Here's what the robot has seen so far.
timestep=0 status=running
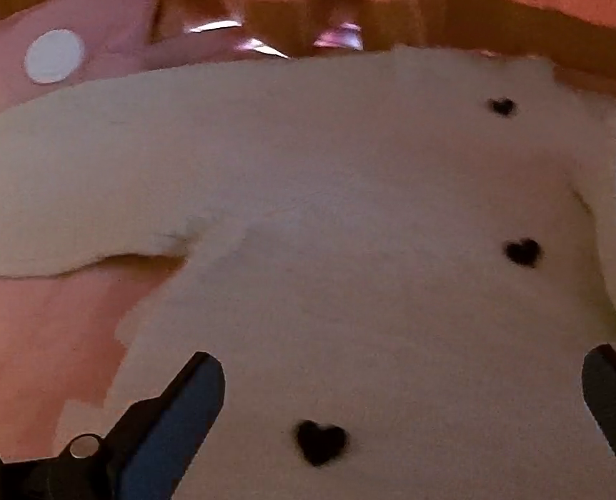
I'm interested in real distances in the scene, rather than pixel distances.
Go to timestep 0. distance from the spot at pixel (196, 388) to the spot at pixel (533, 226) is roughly 218 mm
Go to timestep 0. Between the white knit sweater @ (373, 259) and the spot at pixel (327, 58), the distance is 208 mm.
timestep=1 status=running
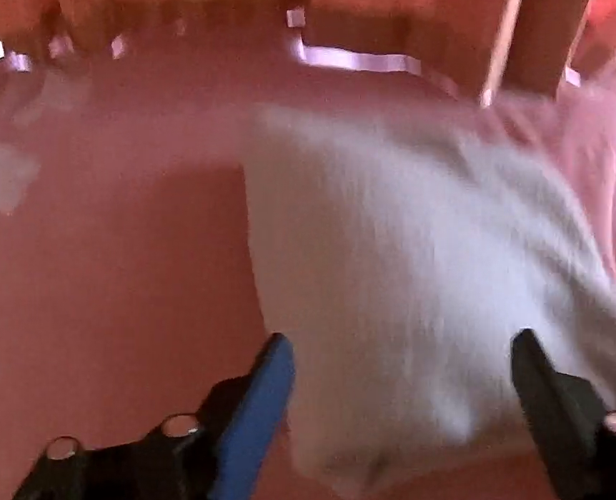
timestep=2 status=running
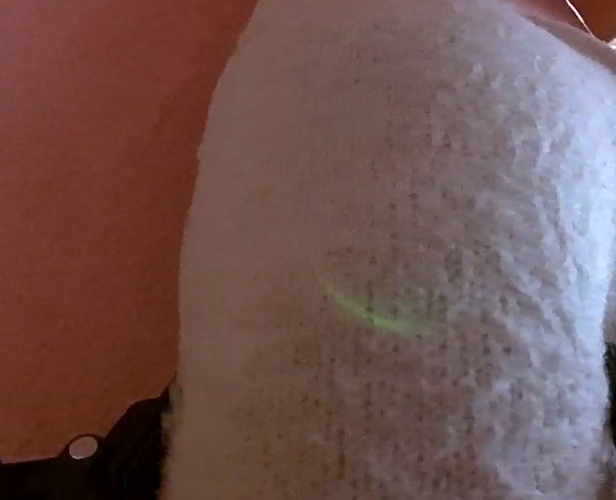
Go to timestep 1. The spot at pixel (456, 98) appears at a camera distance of 499 mm.
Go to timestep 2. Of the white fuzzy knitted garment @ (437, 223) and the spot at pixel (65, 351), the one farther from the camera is the spot at pixel (65, 351).
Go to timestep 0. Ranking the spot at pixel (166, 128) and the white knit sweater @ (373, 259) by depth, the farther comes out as the spot at pixel (166, 128).
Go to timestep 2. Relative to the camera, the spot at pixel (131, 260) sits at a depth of 135 mm.
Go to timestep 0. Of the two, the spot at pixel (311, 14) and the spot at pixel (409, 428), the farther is the spot at pixel (311, 14).
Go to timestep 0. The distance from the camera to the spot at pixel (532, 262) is 222 mm.
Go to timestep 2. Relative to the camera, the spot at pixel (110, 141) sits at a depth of 147 mm.
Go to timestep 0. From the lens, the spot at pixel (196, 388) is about 100 mm away.
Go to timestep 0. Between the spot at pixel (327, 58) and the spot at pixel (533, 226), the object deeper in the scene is the spot at pixel (327, 58).
